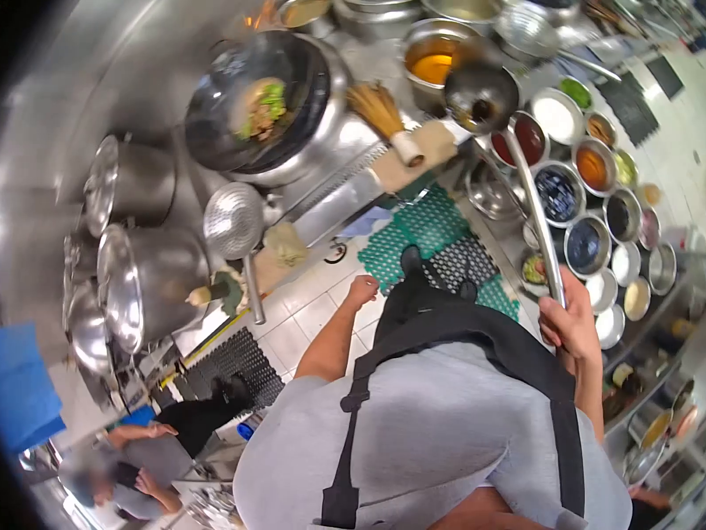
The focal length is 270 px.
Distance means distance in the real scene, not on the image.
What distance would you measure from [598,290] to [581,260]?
0.404 feet

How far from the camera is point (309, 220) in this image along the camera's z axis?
2.221 feet

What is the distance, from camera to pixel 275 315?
1.502m

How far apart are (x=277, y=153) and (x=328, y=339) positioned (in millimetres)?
482

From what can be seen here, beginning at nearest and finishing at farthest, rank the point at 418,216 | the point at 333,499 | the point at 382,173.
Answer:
the point at 333,499, the point at 382,173, the point at 418,216

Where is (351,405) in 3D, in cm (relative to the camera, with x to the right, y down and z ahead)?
(-0.4, 13.0, 22.6)

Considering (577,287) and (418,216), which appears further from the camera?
(418,216)

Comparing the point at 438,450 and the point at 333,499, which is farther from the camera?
the point at 438,450

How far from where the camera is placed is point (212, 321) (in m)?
0.823

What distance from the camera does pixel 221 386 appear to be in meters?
1.621

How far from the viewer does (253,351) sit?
1603 millimetres

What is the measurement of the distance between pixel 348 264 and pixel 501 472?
4.037ft

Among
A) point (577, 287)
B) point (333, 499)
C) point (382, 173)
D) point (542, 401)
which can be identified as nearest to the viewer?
point (333, 499)

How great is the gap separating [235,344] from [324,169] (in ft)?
4.403

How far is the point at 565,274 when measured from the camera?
0.284 metres

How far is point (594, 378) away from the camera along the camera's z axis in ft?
0.785

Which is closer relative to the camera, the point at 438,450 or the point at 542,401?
the point at 438,450

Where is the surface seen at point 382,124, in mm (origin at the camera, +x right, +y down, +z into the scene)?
(64, -339, 591)

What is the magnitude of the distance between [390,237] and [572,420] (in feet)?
4.055

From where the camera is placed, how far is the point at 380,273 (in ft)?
4.555

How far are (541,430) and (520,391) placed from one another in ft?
0.171

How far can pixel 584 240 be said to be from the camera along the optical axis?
480 mm

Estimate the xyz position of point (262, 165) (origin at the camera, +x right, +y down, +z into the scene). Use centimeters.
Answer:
(-24.7, -26.3, 66.5)
